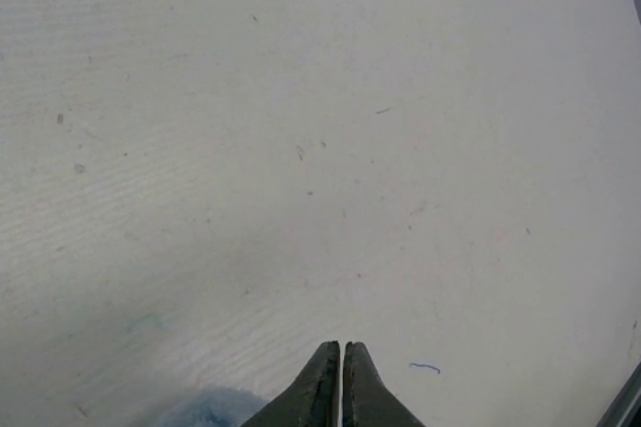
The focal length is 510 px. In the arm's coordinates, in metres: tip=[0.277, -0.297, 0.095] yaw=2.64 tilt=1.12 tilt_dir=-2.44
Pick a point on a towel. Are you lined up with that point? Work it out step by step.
Towel: pixel (193, 421)
Going straight down, the gripper lands at: (229, 346)
Offset right in the picture ≈ -0.014 m
Offset up in the picture ≈ -0.029 m
Picture right, in the arm's axes = (cos(yaw), sin(yaw)) = (cos(2.64), sin(2.64)) = (-0.877, 0.481)
Picture up, in the arm's axes = (-sin(yaw), cos(yaw)) = (-0.481, -0.877)
Move = offset right × picture right + offset up × picture up = -0.014 × (-0.877, 0.481) + (-0.029) × (-0.481, -0.877) = (0.026, 0.019) m
Goal = tip + move = (0.277, -0.297) + (0.026, 0.019) = (0.303, -0.278) m
Length of the move = √(0.026² + 0.019²) = 0.032 m
Lined up (within 0.02 m)? 0.032 ≥ 0.02, so no
